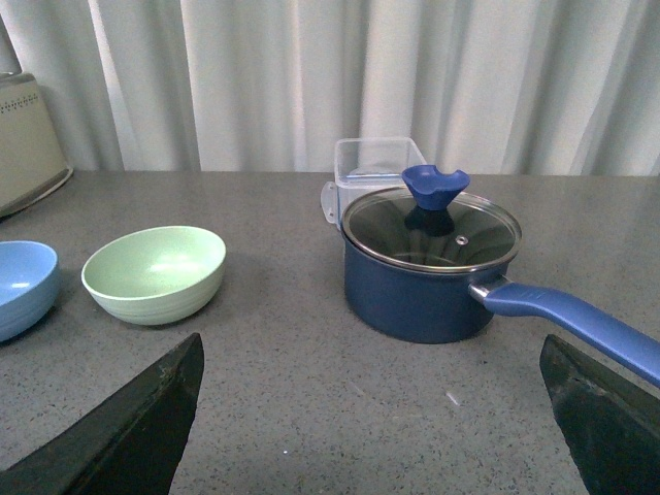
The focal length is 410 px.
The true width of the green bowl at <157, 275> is 13.0 cm.
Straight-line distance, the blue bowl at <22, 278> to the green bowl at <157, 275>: 13.8 cm.
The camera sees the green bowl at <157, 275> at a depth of 46.1 cm.
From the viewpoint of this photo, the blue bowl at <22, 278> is 43.5 cm away.
